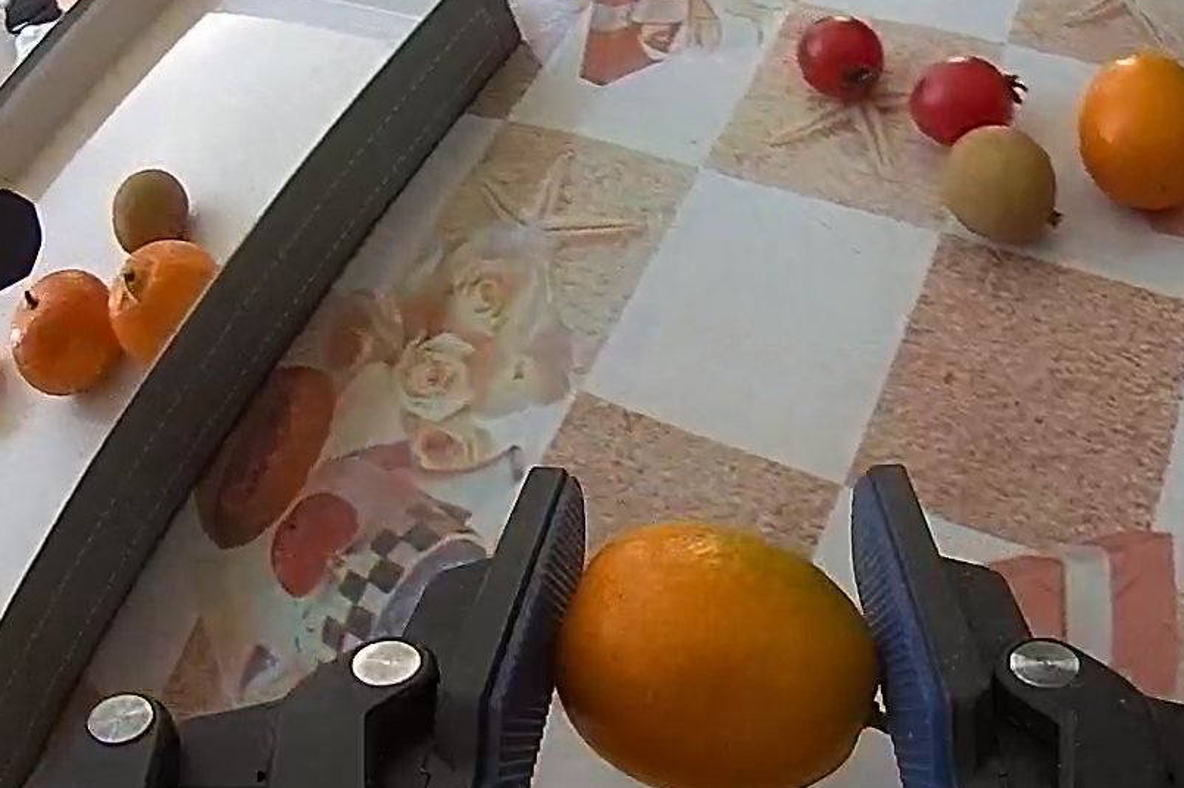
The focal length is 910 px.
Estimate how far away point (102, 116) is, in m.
0.304
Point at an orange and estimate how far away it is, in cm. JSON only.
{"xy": [719, 669], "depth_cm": 8.6}
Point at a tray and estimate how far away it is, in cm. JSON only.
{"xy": [286, 65], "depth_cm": 29.1}
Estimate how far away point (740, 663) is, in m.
0.086
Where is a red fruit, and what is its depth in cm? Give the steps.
Position in the image: (956, 99)
Edges: (912, 114), (1015, 77)
Apparent size = √((1015 − 912)² + (114 − 77)²) = 109 px
Actual size ≈ 2.7 cm
Depth = focal length × actual size ÷ apparent size = 910 × 2.7 ÷ 109 = 22.5 cm
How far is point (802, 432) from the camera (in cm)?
18.8
